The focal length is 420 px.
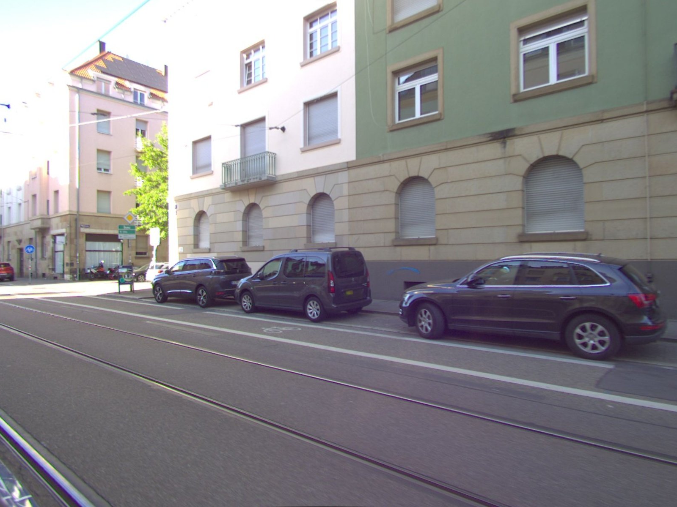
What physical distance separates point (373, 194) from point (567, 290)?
8.04 meters

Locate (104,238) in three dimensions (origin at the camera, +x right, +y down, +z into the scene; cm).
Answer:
(-1928, -117, 3411)

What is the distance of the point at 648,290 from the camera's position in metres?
6.49

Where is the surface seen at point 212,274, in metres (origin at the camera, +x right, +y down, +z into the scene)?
(-4.05, 0.67, 13.46)

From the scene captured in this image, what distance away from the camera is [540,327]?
7127mm

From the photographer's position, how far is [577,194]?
10.7 meters

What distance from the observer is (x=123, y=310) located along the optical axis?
12.5 metres

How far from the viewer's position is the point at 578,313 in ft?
23.2

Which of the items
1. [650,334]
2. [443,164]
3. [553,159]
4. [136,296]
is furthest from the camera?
[136,296]

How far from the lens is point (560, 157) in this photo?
1095 centimetres

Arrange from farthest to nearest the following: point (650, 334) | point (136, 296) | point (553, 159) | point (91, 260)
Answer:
point (91, 260) > point (136, 296) > point (553, 159) > point (650, 334)

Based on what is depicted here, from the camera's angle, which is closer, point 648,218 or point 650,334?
point 650,334

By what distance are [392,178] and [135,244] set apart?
1169 inches

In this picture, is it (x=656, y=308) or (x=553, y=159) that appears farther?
(x=553, y=159)

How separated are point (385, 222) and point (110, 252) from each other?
96.0 feet

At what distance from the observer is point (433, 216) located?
517 inches

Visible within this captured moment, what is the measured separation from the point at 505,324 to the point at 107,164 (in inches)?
1410

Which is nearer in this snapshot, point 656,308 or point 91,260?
point 656,308

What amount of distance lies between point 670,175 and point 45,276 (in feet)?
138

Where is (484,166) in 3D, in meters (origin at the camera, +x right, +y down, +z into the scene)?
(4.03, -2.34, 11.84)

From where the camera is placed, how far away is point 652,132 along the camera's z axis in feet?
31.3

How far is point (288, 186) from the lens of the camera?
16731mm

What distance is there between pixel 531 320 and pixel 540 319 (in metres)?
0.15
